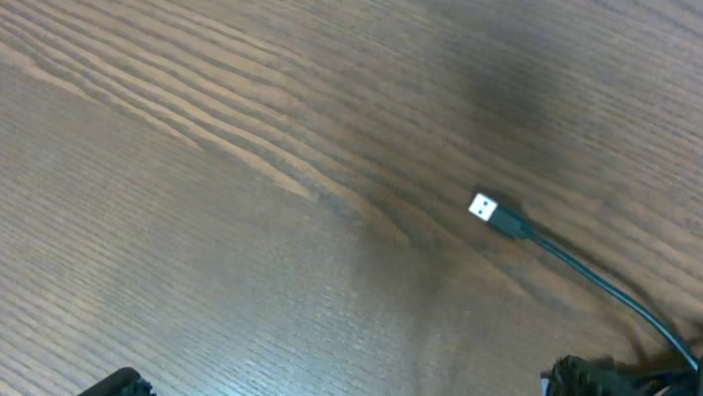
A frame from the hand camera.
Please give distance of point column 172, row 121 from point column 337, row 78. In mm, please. About 104 millimetres.
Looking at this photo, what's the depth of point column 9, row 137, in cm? About 29.0 centimetres.
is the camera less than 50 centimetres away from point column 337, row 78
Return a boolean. True
